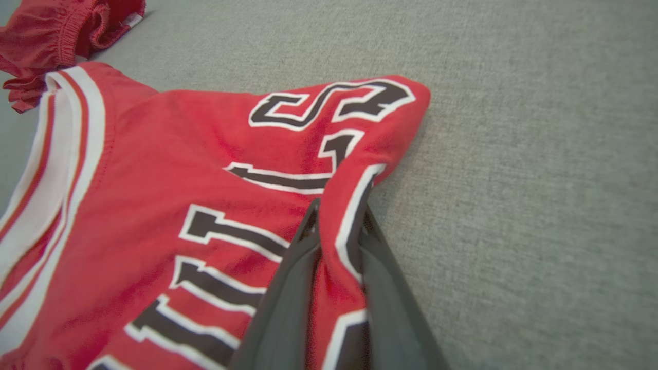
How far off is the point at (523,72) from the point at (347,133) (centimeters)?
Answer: approximately 8.3 centimetres
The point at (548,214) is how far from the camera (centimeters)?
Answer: approximately 7.9 centimetres
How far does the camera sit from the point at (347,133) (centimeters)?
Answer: approximately 9.2 centimetres
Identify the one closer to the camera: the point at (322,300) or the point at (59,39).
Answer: the point at (322,300)
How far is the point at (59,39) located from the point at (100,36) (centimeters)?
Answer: approximately 4.4 centimetres
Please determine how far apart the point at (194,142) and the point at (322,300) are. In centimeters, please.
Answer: approximately 9.6 centimetres
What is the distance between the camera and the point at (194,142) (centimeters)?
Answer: approximately 12.0 centimetres
